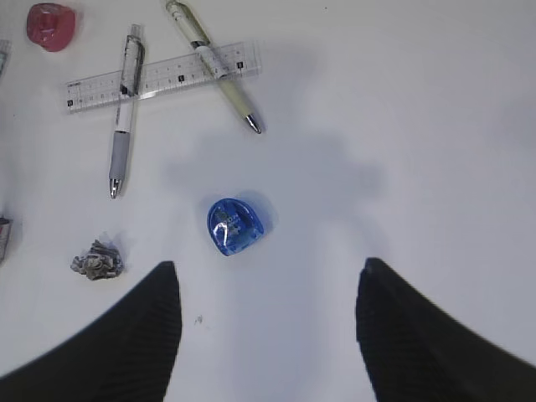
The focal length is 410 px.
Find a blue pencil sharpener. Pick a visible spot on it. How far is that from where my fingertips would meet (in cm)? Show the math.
Where the fingertips would meet: at (265, 271), depth ≈ 12.1 cm
Blue pencil sharpener: at (233, 224), depth ≈ 30.5 cm
Ahead = object depth - fingertip depth = 30.5 - 12.1 = 18.4 cm
Right of the fingertips ≈ -2.6 cm
Down from the fingertips ≈ 0.3 cm
Distance = sqrt(ahead^2 + right^2 + down^2) = sqrt(18.4^2 + (-2.6)^2 + 0.3^2) = 18.6 cm
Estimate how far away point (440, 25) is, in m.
0.311
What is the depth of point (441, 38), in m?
0.309
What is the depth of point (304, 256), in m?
0.310
